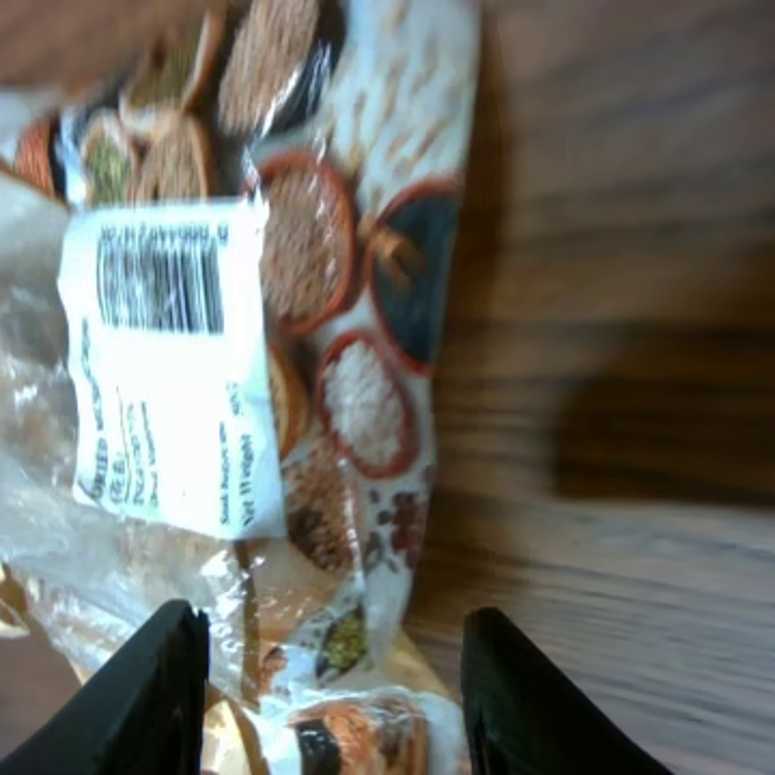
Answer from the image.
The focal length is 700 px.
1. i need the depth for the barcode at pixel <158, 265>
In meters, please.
About 0.10 m
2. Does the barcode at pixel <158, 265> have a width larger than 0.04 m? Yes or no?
No
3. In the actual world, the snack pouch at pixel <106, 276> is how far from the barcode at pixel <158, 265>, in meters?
About 0.01 m
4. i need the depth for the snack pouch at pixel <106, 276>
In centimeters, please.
About 11 cm
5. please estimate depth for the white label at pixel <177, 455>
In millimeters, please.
About 109 mm
